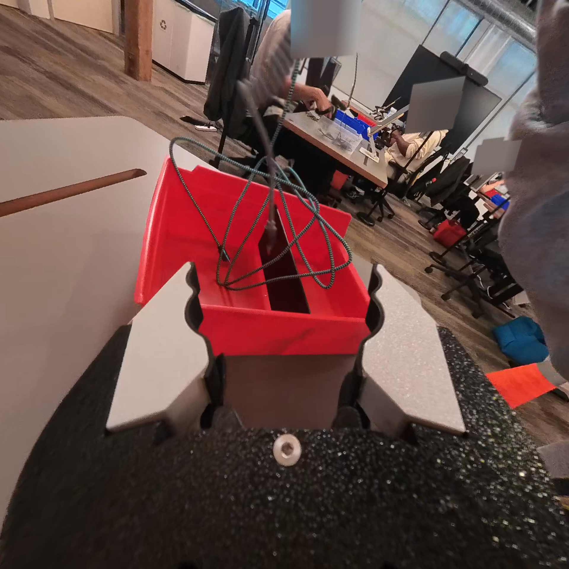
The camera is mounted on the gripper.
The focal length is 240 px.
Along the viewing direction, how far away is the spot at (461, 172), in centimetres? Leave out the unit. 351.0
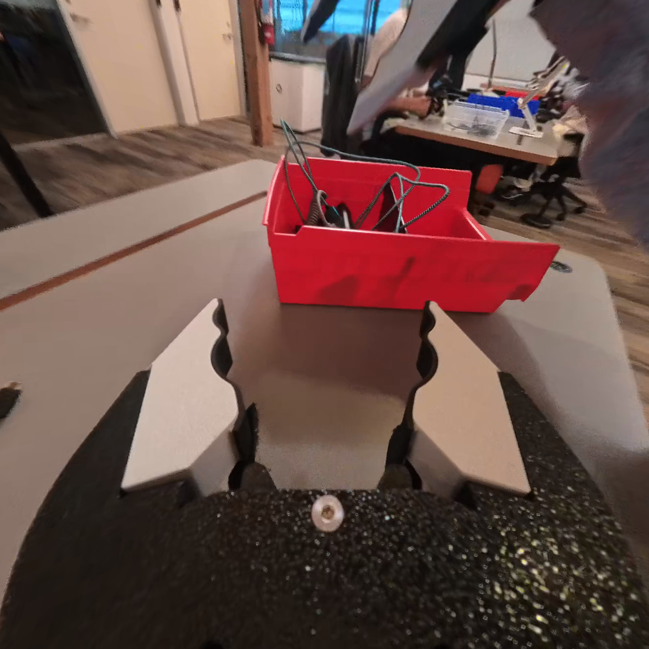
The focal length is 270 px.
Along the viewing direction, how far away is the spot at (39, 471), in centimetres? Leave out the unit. 18.3
